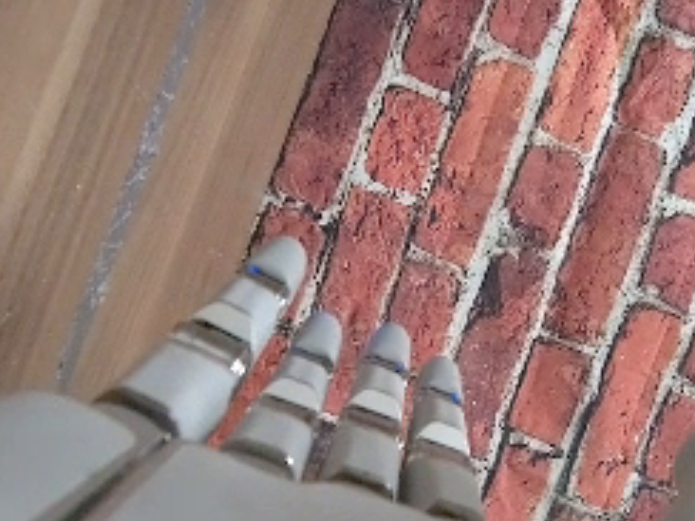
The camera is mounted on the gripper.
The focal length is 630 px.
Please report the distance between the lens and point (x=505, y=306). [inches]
22.8 inches

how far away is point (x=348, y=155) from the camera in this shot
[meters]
0.583 meters

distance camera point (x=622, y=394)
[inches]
22.2 inches

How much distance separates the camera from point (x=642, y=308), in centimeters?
56.5 centimeters

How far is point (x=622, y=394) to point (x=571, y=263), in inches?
5.0 inches

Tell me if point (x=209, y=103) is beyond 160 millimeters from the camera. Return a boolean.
true

